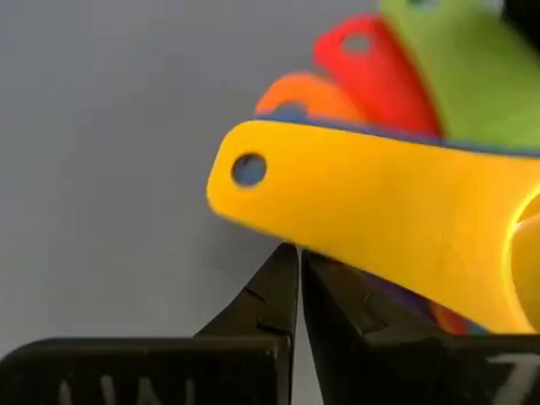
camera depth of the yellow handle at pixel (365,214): 91 millimetres.
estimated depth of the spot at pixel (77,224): 138 millimetres.
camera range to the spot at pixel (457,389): 36 millimetres.
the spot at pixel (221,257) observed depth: 144 millimetres.
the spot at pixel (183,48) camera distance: 157 millimetres.
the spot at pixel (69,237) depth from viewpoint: 136 millimetres.
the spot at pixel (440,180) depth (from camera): 89 millimetres.
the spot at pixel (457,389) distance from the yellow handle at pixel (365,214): 58 millimetres.
